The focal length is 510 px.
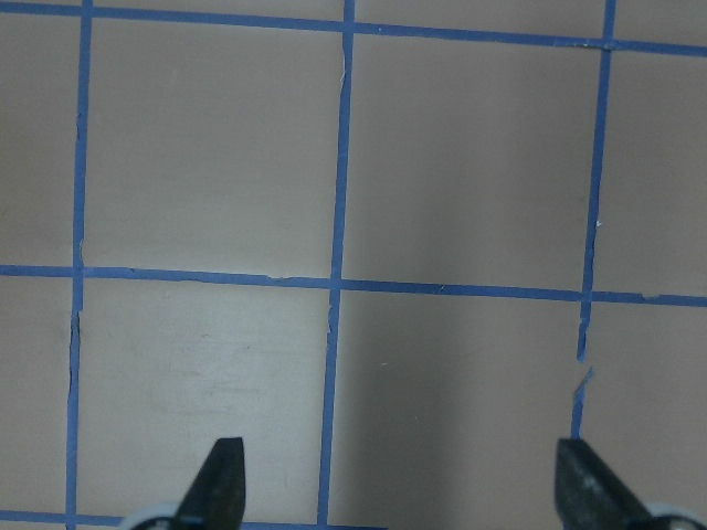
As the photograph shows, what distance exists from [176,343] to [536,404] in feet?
1.15

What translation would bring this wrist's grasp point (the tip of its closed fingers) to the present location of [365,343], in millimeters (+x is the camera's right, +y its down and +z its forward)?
(-4, 16, 328)

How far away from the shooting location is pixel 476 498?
19.57 inches

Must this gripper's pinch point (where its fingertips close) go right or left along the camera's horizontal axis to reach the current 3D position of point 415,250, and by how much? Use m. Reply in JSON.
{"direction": "right", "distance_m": 0.044}

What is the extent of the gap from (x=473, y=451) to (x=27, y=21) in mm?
579

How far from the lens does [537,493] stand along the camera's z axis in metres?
0.50

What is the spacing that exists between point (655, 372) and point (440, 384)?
210 mm

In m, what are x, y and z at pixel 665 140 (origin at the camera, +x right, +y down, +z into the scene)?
(0.294, -0.120, 0.486)

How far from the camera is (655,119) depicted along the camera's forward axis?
485 millimetres

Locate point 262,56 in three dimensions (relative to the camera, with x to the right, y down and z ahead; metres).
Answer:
(-0.087, -0.195, 0.474)

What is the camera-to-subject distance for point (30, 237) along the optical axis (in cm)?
47.6

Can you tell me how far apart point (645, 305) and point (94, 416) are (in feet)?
1.76

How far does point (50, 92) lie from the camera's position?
0.47 meters

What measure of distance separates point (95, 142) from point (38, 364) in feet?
0.71

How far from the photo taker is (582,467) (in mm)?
128

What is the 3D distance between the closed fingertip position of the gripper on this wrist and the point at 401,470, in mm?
363

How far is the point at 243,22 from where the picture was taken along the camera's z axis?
47.2cm

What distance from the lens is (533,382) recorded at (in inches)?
19.42

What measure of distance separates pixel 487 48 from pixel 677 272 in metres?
0.28

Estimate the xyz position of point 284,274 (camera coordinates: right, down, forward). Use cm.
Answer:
(-6.8, 0.7, 48.3)

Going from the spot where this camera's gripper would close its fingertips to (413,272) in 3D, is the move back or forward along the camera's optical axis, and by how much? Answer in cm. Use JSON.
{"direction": "forward", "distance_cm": 32.6}

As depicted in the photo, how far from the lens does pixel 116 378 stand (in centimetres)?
48.3
